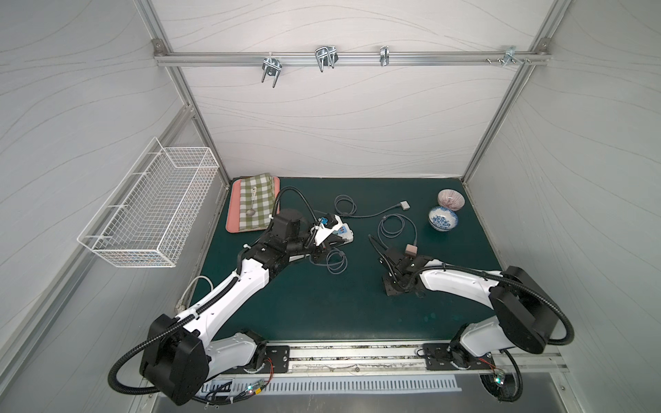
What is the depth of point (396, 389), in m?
0.71
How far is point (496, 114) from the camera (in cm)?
99.5
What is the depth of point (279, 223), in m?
0.59
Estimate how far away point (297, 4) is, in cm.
73.0
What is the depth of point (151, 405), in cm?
68.4
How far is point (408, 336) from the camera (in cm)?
79.8
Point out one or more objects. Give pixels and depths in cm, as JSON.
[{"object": "grey cable on teal charger", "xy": [345, 205], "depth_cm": 111.7}, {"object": "grey cable on front charger", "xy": [336, 259], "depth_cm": 95.6}, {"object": "white colourful power strip", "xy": [345, 232], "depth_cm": 101.5}, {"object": "silver mp3 player", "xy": [405, 205], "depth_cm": 111.8}, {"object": "green checkered cloth", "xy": [255, 204], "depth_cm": 113.3}, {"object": "metal crossbar", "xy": [163, 55], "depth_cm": 77.8}]
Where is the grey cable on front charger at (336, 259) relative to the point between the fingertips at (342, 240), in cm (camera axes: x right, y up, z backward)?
-1.6, -10.2, -19.9
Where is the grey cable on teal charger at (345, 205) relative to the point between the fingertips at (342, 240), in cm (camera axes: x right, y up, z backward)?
2.2, 10.1, -36.1
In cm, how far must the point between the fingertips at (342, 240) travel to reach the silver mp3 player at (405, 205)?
47.4
